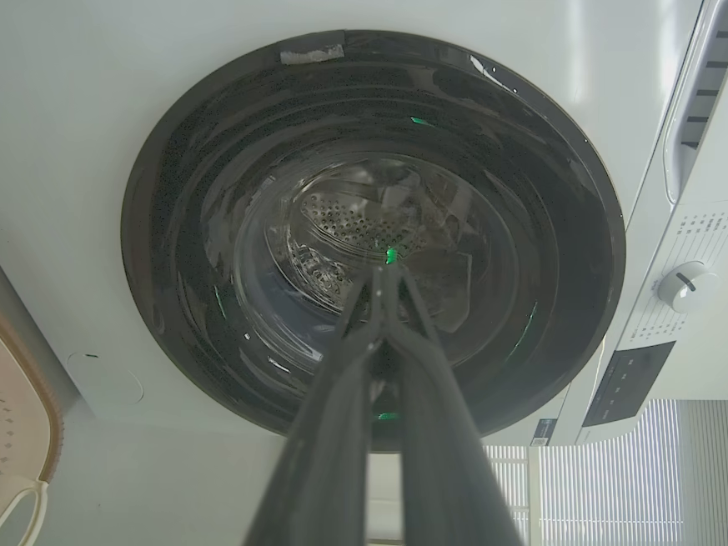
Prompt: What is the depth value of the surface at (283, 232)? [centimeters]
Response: 46.0 cm

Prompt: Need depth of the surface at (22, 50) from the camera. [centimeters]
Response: 35.4 cm

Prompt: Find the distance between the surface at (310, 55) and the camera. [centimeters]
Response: 29.3 cm

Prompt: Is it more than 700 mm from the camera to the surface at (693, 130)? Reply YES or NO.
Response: NO

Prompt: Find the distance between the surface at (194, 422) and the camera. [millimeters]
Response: 653 mm

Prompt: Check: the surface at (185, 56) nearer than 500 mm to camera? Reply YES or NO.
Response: YES

